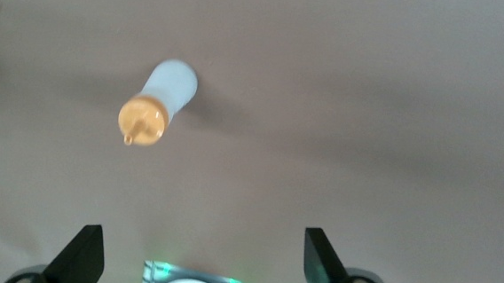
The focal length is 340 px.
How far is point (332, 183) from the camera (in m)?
0.566
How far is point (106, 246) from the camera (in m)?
0.663
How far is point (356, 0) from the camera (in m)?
0.460
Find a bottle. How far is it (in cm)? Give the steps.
Location: (145, 117)
Edges: (141, 91), (172, 117)
Span in the image = √((172 − 141)² + (117 − 91)²) = 40 px
Real span ≈ 4.7 cm
Depth = focal length × real span ÷ span in the image = 340 × 4.7 ÷ 40 = 40.0 cm
